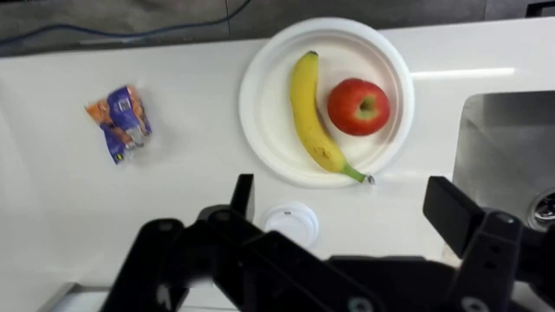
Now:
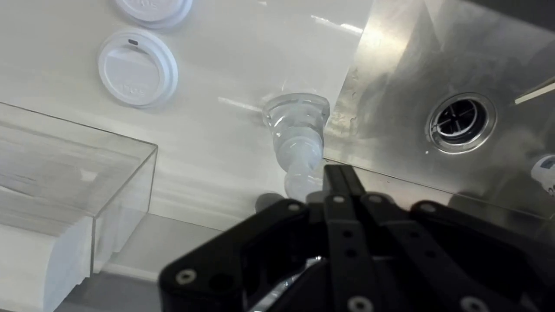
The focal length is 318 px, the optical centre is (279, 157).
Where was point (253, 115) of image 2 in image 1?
hidden
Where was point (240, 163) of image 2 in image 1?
out of view
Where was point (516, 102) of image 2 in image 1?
out of view
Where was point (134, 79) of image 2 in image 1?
hidden
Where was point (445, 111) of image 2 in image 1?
[540, 203]
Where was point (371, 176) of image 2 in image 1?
hidden
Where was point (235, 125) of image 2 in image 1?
hidden
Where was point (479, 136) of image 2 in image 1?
out of view
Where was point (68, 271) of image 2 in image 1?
out of view
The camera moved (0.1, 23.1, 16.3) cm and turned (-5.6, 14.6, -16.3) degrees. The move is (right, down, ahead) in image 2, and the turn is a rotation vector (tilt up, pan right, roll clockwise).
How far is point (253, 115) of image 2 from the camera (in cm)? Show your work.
Same point in image 1: hidden, so can't triangulate
Depth: about 40.1 cm
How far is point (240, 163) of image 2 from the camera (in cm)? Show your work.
Same point in image 1: out of view, so can't triangulate
Depth: about 43.3 cm
